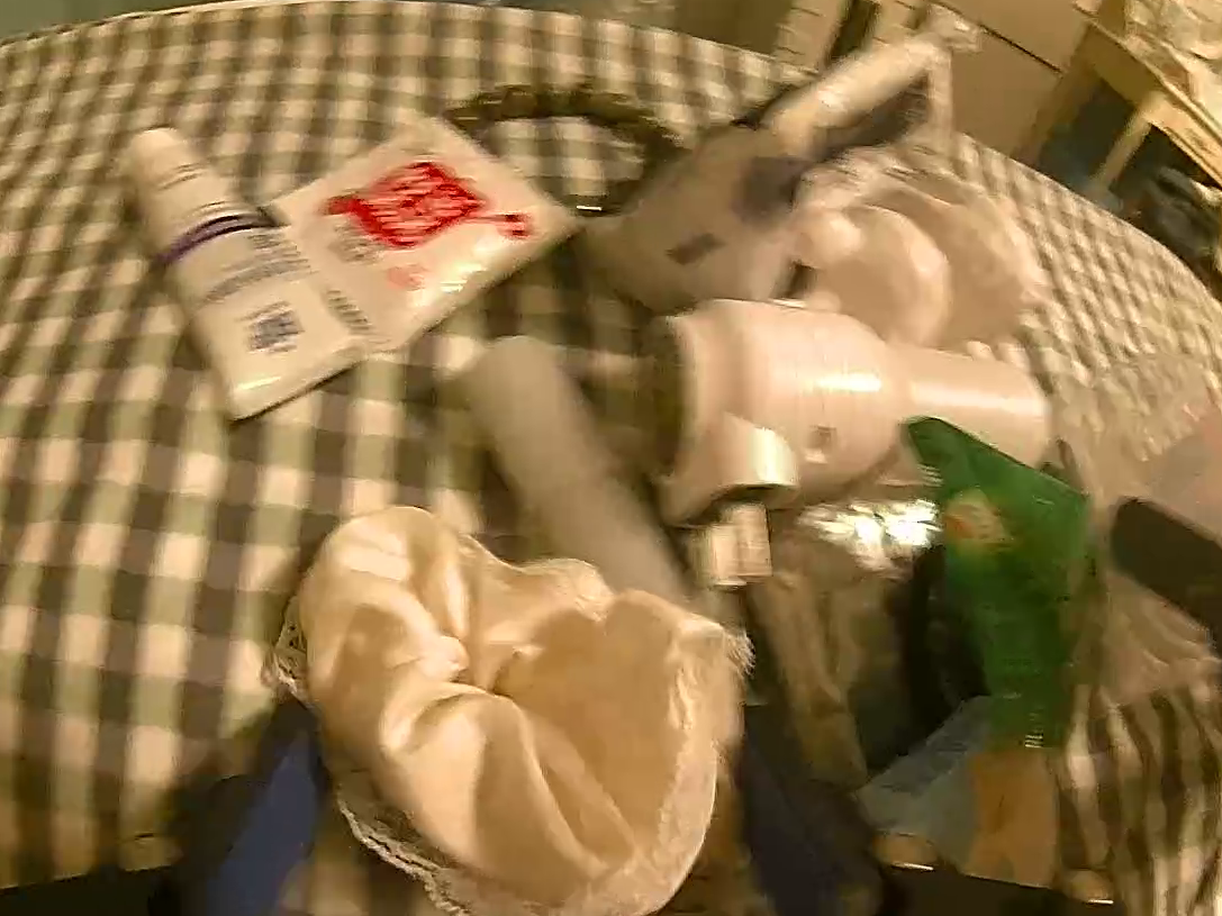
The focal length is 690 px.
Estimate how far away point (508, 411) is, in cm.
13.8
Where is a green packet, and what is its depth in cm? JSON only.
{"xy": [1011, 587], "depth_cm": 9.4}
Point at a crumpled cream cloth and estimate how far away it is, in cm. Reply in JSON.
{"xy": [515, 724], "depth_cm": 9.3}
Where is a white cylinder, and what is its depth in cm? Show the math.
Position in the image: (572, 453)
Opposite edges: (521, 514), (616, 458)
Span in the image = sqrt((616 - 521)^2 + (514 - 458)^2) = 110 px
Physical span ≈ 2.2 cm
Depth = focal length * physical span / span in the image = 690 * 2.2 / 110 = 13.8 cm
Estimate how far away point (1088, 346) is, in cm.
19.4
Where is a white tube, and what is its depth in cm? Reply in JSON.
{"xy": [228, 295], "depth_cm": 14.1}
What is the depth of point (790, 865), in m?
0.08
